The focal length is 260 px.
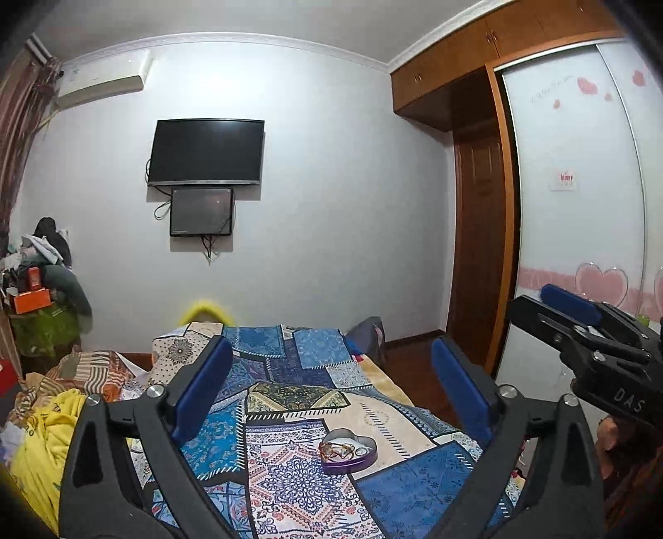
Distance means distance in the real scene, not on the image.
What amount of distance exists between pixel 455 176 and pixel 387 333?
1578 mm

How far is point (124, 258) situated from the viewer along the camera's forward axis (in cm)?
122.2

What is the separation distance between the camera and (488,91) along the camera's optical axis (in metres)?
1.181

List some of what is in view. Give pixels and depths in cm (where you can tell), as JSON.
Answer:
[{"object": "purple heart-shaped tin", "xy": [350, 451], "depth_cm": 36.4}, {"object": "TV", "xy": [206, 152], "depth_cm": 130.1}, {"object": "patchwork bedspread", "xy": [298, 489]}, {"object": "white sliding door", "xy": [572, 199]}]

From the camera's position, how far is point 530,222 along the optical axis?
3.175 feet

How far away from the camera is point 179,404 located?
6.8cm

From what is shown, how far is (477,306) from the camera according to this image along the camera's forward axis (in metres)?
1.920

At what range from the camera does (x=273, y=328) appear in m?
1.072

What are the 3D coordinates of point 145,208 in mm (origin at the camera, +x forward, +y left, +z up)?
(1252, 1164, 365)

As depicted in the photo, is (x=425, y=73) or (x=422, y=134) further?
(x=422, y=134)

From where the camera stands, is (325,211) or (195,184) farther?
(325,211)

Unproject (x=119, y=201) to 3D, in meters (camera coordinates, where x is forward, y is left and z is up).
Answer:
(1.164, 1.351, 0.420)

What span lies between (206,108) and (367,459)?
1.901 meters

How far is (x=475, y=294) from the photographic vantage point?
1.942 metres

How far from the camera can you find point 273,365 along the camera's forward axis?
85.3cm

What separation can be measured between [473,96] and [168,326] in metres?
2.636

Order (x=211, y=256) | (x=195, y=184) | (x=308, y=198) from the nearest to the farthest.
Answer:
(x=195, y=184), (x=211, y=256), (x=308, y=198)

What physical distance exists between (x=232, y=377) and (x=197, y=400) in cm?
69.8
